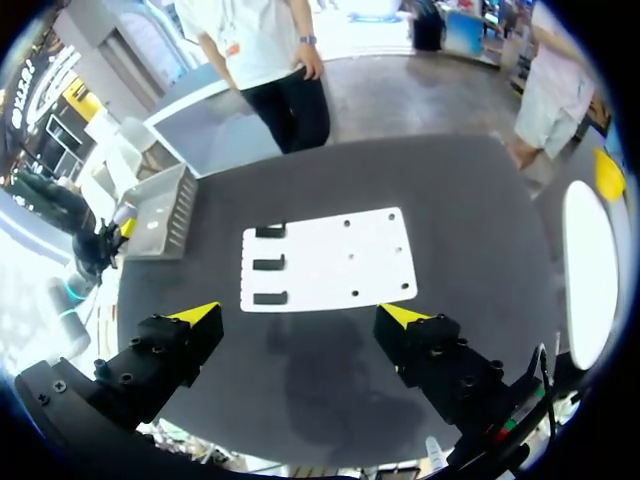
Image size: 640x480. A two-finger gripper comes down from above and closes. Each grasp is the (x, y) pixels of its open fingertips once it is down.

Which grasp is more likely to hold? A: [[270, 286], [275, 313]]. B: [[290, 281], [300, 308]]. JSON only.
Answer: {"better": "A", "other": "misses"}

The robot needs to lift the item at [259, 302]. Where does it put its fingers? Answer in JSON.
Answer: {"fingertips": [[271, 288], [273, 311]]}

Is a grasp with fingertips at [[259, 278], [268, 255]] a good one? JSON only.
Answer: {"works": true}

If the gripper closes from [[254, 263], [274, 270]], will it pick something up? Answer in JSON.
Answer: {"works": false, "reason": "finger_hits_object"}

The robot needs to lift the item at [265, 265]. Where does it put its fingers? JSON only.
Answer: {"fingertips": [[272, 255], [273, 278]]}

